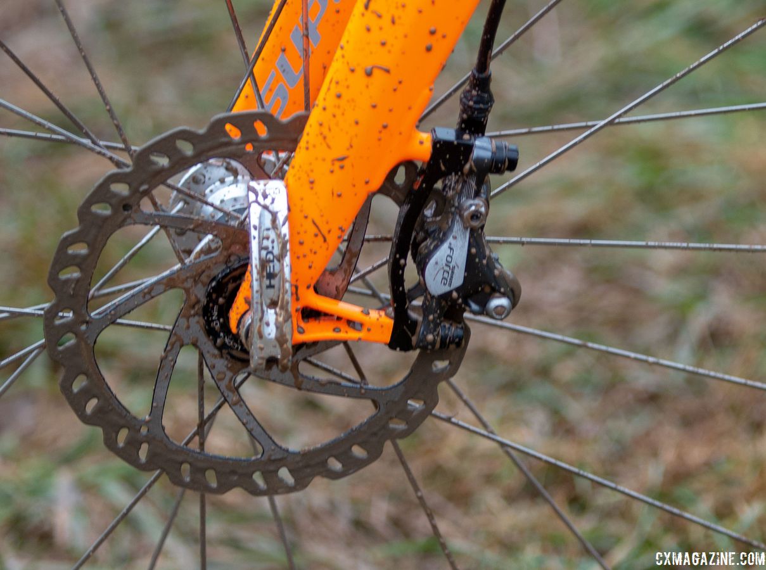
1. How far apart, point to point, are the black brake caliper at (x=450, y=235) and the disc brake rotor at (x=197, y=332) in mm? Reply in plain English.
I get 106 mm.
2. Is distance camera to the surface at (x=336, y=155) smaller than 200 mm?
no
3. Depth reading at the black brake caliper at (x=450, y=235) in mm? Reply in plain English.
Maybe 481 mm.
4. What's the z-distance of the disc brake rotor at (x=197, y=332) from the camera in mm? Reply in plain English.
Depth: 503 mm.
